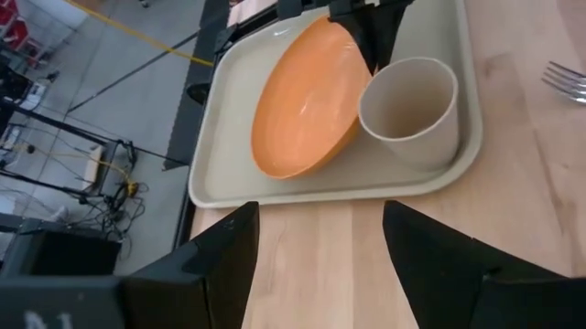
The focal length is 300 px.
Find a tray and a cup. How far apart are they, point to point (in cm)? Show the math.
Tray: at (364, 174), depth ~ 36.0 cm
Cup: at (407, 111), depth ~ 30.5 cm
Gap in the image plane ~ 7.4 cm
Depth gap = 36.0 - 30.5 = 5.5 cm
Total distance = sqrt(gap in the image plane**2 + depth gap**2) = sqrt(7.4**2 + 5.5**2) = 9.2 cm
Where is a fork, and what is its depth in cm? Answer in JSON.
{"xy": [566, 80], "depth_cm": 27.6}
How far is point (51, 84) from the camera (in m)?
5.219
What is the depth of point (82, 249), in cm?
228.1
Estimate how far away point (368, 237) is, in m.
0.335
